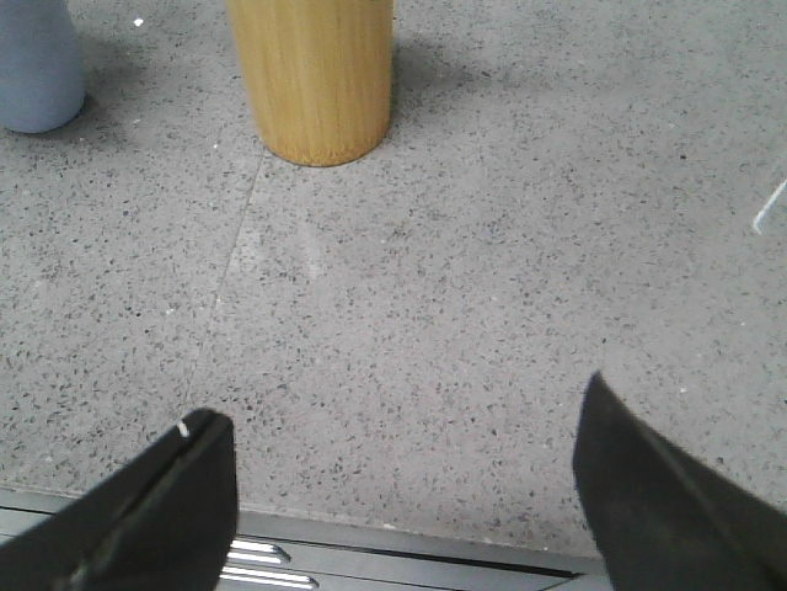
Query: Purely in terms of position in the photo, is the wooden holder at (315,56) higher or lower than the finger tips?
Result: The wooden holder at (315,56) is higher in the photo.
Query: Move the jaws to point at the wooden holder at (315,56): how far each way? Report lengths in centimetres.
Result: Move 3.8 cm to the left and 7.0 cm up.
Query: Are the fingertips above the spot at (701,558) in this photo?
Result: Yes.
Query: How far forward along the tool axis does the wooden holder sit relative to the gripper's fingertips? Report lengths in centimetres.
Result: The wooden holder is 19.7 cm ahead.
